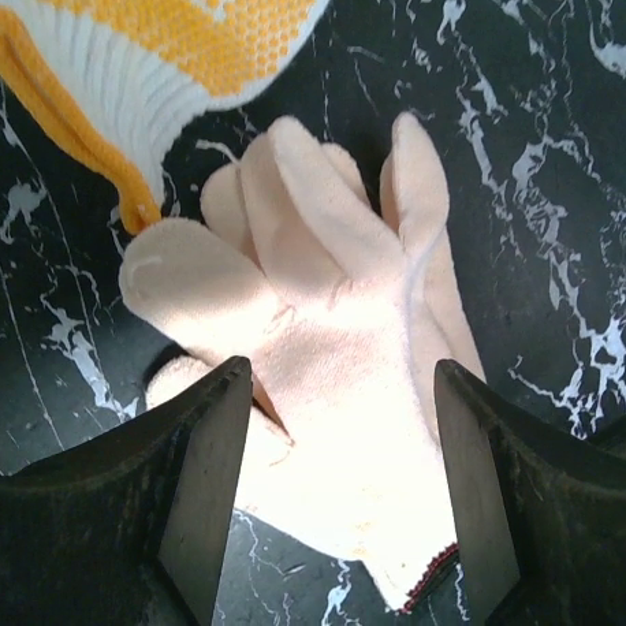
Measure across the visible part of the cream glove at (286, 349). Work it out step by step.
Real size ~ 16.1 cm
Endpoints: (281, 119), (290, 533)
Apparent size = sqrt((290 - 281)**2 + (533 - 119)**2) = 414 px
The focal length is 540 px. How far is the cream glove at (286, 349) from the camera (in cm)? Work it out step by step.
Depth = focal length * real size / apparent size = 540 * 16.1 / 414 = 21.0 cm
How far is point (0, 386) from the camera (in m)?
0.182
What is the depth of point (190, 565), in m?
0.092
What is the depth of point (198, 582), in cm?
9.7
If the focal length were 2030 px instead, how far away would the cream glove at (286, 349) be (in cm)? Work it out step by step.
Depth = focal length * real size / apparent size = 2030 * 16.1 / 414 = 78.9 cm
